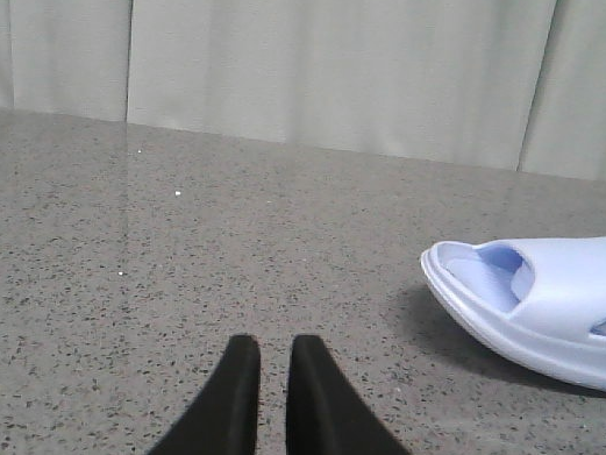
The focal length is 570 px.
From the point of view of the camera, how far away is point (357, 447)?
3.00 inches

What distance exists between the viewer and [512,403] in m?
0.27

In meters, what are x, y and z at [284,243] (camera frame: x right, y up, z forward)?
(-0.013, -0.011, 0.390)

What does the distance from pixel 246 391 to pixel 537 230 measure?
17.48 inches

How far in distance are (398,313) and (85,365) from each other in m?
0.17

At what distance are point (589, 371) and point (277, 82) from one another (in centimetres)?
43.0

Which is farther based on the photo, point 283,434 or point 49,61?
point 49,61

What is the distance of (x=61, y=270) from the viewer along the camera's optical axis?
316 mm

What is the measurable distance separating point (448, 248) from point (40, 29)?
0.47m

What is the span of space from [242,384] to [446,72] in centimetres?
57.5

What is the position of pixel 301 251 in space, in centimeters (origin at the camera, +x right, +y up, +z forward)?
(-0.1, -1.6, 38.2)

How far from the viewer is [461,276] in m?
0.32

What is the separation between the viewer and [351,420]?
0.08m

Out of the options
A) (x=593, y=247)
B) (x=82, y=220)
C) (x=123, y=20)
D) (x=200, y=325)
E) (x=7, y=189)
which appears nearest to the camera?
(x=200, y=325)

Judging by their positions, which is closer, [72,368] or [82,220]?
[72,368]

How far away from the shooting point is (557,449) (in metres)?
0.25

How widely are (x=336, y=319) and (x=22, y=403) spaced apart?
157 mm

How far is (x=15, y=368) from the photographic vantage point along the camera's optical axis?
23.9cm

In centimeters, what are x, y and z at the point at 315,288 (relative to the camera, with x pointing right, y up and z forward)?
(0.7, -3.6, 34.1)

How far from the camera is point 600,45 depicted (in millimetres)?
600

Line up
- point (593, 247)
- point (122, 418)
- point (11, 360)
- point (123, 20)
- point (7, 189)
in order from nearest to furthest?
point (122, 418), point (11, 360), point (593, 247), point (7, 189), point (123, 20)

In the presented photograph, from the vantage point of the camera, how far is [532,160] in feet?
2.13

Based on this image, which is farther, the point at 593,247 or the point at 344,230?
the point at 344,230
